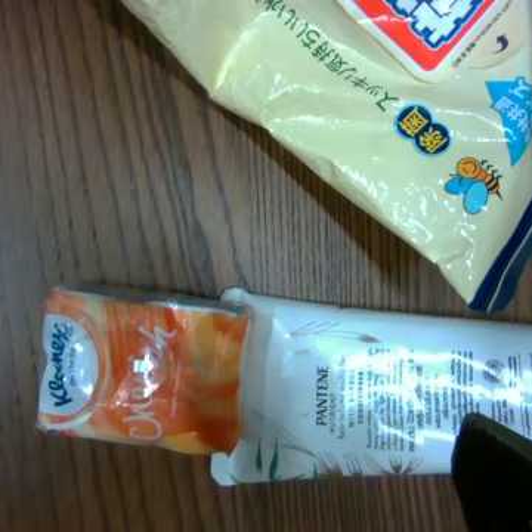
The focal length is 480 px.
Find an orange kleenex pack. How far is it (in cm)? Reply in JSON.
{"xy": [139, 383], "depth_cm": 16.2}
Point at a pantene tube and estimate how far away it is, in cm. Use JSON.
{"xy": [491, 399], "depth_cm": 16.8}
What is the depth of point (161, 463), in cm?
19.7
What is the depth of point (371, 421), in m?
0.171
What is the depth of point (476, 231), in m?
0.156
